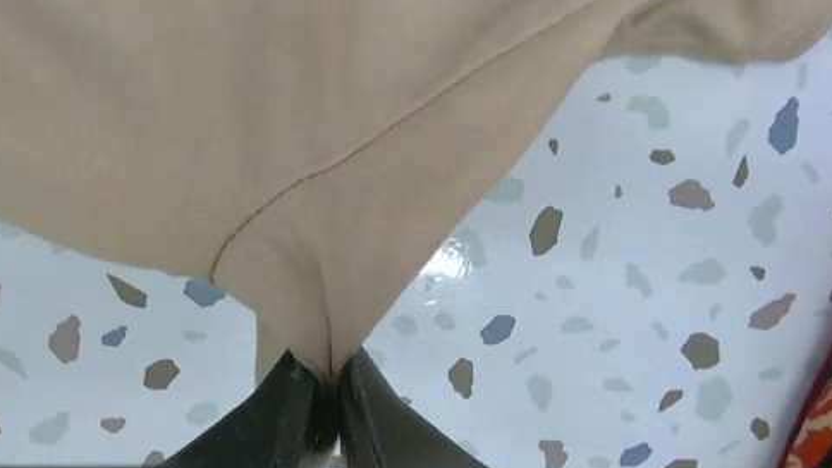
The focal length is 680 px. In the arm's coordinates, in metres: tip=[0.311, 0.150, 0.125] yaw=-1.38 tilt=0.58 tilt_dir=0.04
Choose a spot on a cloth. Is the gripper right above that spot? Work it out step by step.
Cloth: pixel (246, 71)
Going straight down, the gripper lands at: (300, 241)
Gap right in the image ≈ -0.017 m
Gap up in the image ≈ 0.058 m
Image right, in the arm's axes = (cos(yaw), sin(yaw)) = (cos(-1.38), sin(-1.38)) = (0.190, -0.982)
Image up, in the arm's axes = (-sin(yaw), cos(yaw)) = (0.982, 0.190)
Move = gap right × image right + gap up × image up = -0.017 × (0.190, -0.982) + 0.058 × (0.982, 0.190) = (0.054, 0.028) m
Target = tip + move = (0.311, 0.150) + (0.054, 0.028) = (0.365, 0.178) m
Distance to move = √(0.054² + 0.028²) = 0.061 m
Lined up (within 0.02 m)? 0.061 ≥ 0.02, so no
